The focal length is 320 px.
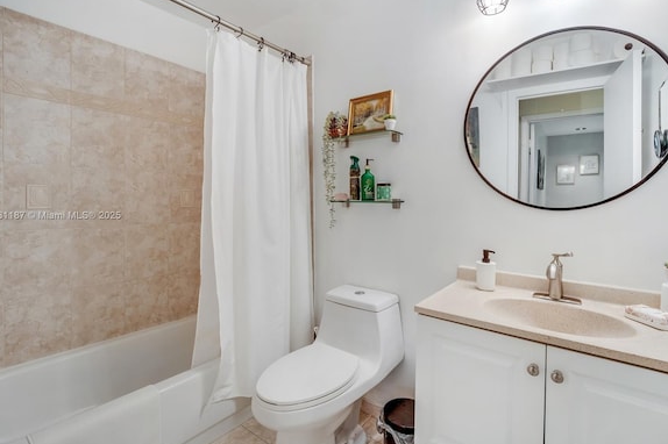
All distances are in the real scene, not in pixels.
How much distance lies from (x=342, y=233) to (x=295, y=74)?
103 cm

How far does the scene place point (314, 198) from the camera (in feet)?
7.10

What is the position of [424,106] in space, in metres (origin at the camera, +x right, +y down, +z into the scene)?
(0.47, -0.60, 1.64)

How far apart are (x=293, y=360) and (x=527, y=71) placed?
1.68 meters

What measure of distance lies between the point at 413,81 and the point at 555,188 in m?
0.87

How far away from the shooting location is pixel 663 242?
3.66 feet

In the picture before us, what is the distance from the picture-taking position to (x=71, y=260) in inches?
73.7

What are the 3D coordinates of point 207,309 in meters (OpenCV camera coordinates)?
(-0.65, 0.45, 1.70)

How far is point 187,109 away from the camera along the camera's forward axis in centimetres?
235

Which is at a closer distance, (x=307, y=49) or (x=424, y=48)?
(x=424, y=48)

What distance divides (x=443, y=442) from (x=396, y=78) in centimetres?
168

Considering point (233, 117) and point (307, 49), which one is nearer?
point (233, 117)

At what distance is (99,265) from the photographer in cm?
197

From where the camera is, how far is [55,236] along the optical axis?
1.81 meters

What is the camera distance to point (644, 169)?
3.71 ft

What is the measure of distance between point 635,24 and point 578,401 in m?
1.33

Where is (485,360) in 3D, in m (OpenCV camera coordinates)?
(0.50, 0.46, 1.05)

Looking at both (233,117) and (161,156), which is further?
(161,156)

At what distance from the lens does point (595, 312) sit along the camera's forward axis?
1120 mm

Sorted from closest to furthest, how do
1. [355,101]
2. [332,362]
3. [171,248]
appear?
1. [332,362]
2. [355,101]
3. [171,248]

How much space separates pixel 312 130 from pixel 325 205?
514 mm

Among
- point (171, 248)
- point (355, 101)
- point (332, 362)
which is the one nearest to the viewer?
point (332, 362)

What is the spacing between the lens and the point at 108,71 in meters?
1.96
